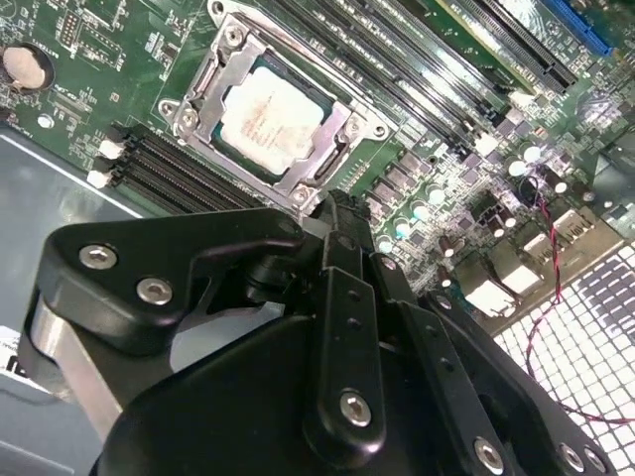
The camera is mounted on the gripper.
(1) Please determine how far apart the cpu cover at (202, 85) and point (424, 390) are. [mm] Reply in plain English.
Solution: About 169 millimetres, straight-line.
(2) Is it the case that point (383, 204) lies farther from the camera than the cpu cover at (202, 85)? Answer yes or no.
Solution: yes
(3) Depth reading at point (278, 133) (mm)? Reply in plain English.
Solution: It's 196 millimetres away.
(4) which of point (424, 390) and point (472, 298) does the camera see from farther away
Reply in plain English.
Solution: Point (472, 298) is the more distant one.
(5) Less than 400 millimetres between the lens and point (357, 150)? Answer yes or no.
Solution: yes
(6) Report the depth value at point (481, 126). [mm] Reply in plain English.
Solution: It's about 182 millimetres away.
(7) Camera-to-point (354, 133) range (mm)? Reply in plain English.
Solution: Maybe 195 millimetres.
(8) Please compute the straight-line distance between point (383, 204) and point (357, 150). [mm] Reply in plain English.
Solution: ~34 millimetres
